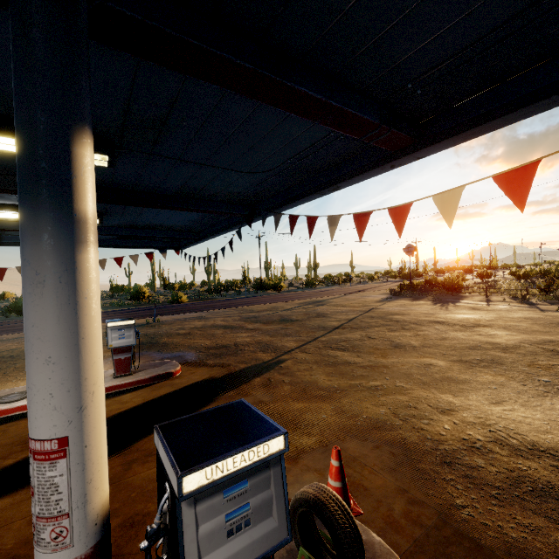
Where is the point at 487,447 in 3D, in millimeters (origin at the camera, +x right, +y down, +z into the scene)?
(3170, 2559, 4254)

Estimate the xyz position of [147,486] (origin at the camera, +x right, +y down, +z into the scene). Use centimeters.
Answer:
(-179, 279, 377)

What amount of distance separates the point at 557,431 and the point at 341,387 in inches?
149

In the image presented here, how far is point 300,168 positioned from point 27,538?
217 inches

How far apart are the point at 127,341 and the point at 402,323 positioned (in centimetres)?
1159

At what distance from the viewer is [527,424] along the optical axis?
4.77m

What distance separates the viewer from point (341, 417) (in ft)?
17.7

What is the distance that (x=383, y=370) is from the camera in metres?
7.74

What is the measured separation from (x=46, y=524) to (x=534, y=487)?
4.97 metres

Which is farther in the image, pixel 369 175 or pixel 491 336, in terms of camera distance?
pixel 491 336

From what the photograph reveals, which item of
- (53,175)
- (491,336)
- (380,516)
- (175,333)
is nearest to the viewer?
(53,175)

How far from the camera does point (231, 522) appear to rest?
162 centimetres

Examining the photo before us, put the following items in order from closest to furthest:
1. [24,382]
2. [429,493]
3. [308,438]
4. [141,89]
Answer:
[141,89], [429,493], [308,438], [24,382]

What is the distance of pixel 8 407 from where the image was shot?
601cm

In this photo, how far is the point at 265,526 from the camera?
5.66 ft

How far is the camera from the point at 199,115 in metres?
2.68

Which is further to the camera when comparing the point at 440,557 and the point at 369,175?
the point at 369,175

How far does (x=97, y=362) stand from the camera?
128 cm

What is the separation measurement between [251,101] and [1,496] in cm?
572

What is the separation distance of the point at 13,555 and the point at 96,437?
10.7 feet

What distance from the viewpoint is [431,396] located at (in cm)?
607

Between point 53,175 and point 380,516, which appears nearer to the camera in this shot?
point 53,175

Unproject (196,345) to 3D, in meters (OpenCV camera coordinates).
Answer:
(-3.37, 2.67, 11.30)
